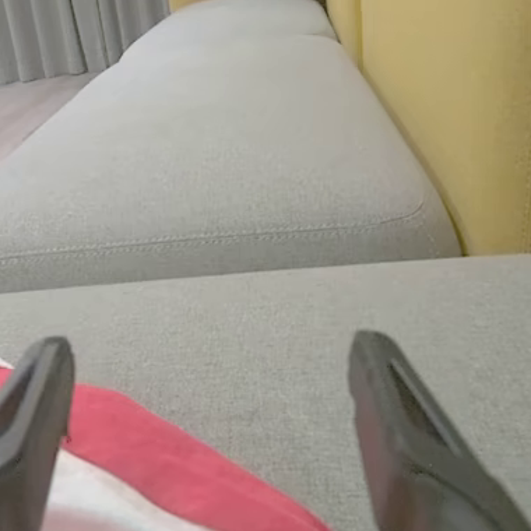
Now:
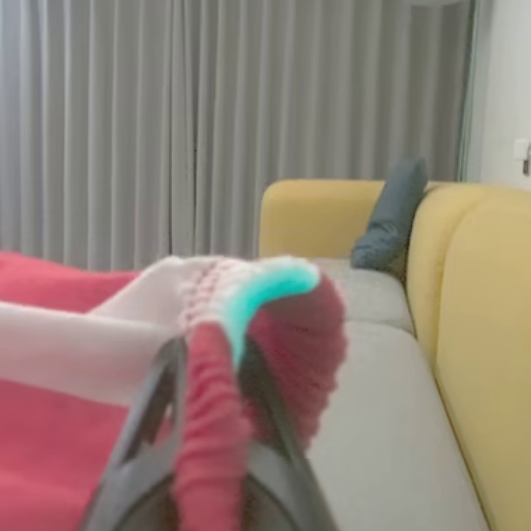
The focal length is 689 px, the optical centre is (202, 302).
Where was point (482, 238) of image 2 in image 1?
out of view
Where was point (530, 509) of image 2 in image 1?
[460, 121]
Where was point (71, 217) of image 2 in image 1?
out of view
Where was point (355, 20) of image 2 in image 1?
out of view
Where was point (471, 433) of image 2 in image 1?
[401, 99]
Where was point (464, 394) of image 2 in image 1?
[391, 66]
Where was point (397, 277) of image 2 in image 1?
out of view
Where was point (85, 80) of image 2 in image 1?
out of view
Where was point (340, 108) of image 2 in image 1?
out of view
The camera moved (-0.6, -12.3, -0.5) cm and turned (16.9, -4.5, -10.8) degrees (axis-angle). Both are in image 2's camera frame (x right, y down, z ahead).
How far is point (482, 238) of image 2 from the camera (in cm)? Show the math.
Match in image 1: out of view, so can't triangulate
Depth: about 116.5 cm
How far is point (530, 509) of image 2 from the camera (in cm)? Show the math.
Match in image 1: (460, 121)
Lens distortion: small
With the camera's turn undone = (460, 121) rotated by (-16.9, 4.5, 10.8) degrees = (528, 381)
Parallax in y = 381 - 509 = -128 px
Pixels from centre = 381 - 302 = 79 px
Depth = (focal length * move down - pixels from centre * move ahead) / parallax = (689 * (-12.3) - 79 * (-0.5)) / (-128) = (-8474.7 - (-39.5)) / (-128) = -8435.2 / (-128) = 65.9 cm
